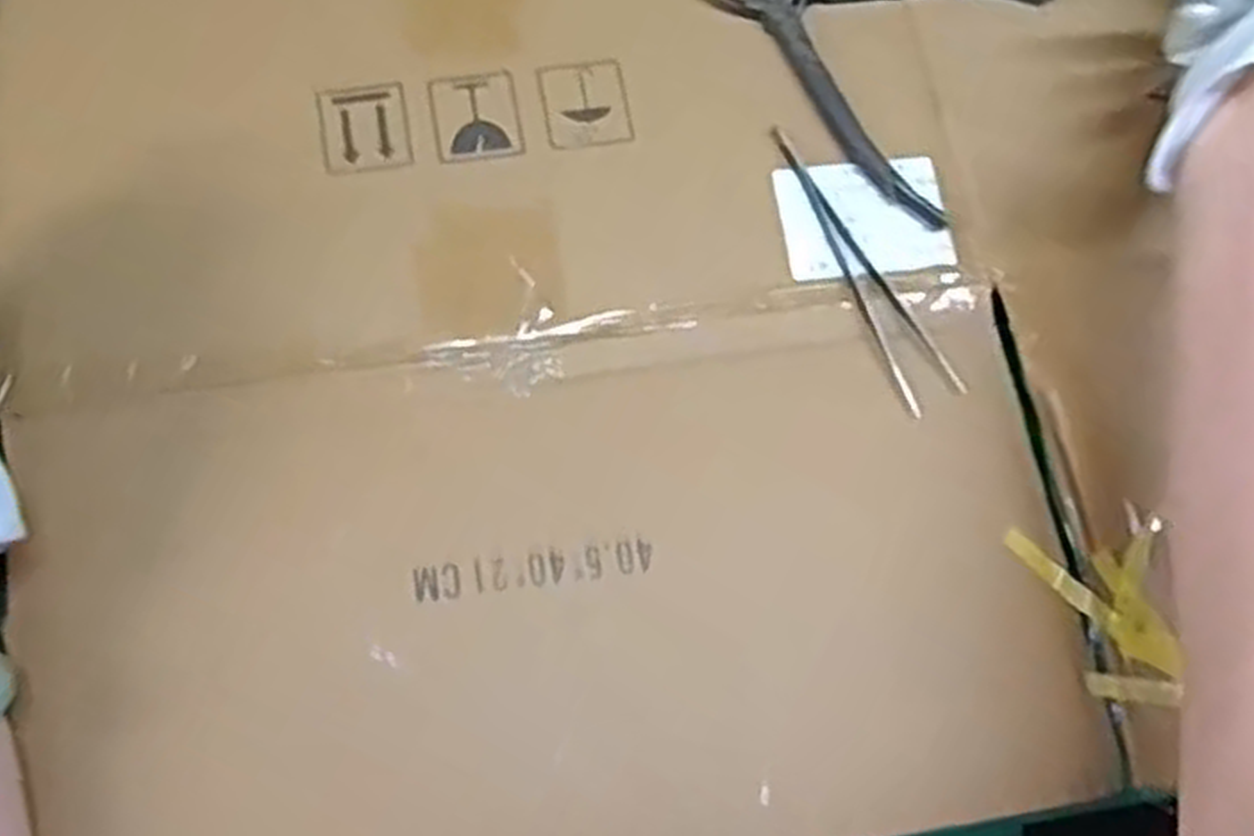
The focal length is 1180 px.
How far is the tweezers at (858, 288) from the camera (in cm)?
48.8
